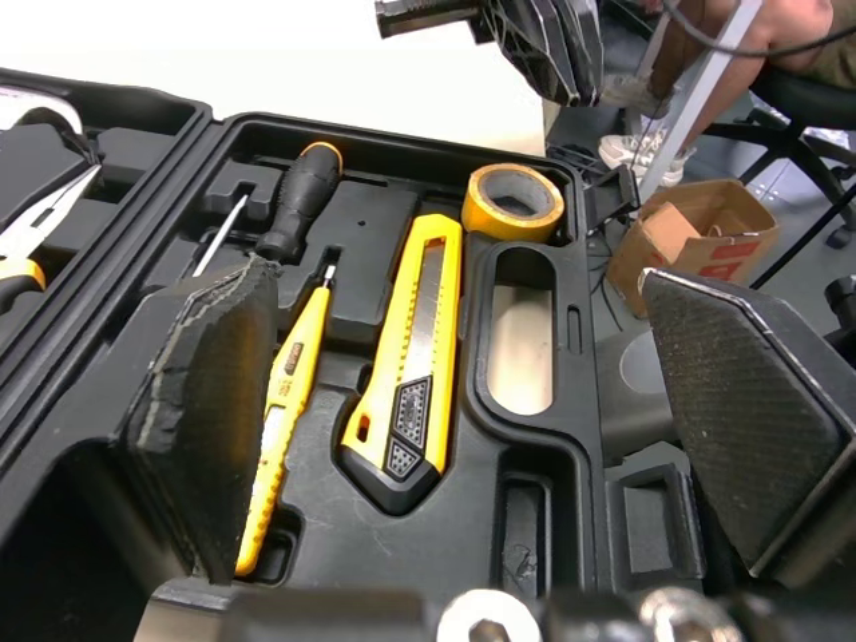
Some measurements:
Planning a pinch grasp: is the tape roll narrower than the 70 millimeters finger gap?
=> Yes.
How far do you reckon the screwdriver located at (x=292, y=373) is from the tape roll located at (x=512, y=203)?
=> Roughly 133 millimeters.
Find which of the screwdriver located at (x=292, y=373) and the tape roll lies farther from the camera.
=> The tape roll.
